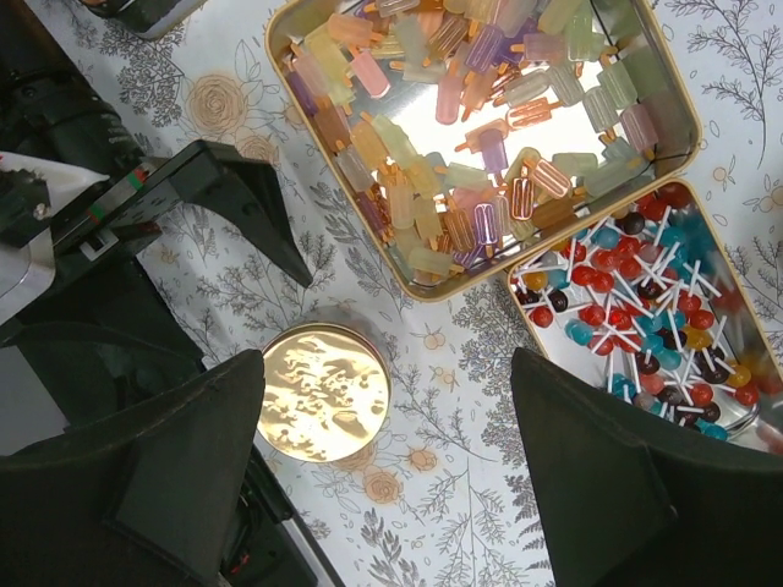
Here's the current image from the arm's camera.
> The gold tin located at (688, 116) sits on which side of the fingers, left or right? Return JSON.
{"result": "right"}
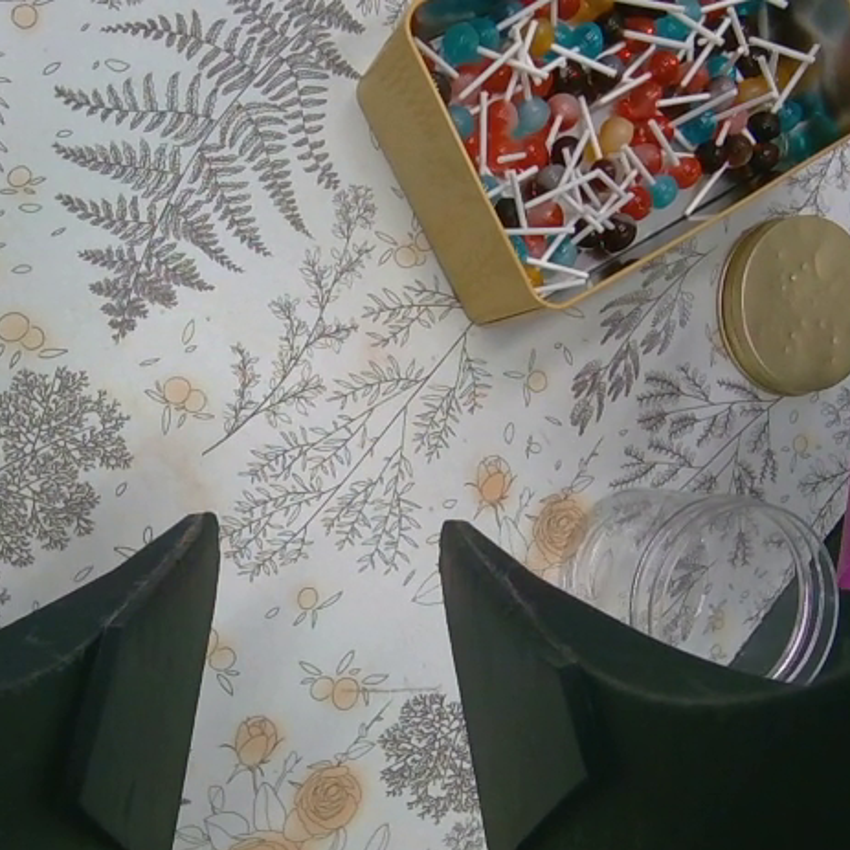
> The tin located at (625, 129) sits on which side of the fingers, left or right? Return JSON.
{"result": "right"}
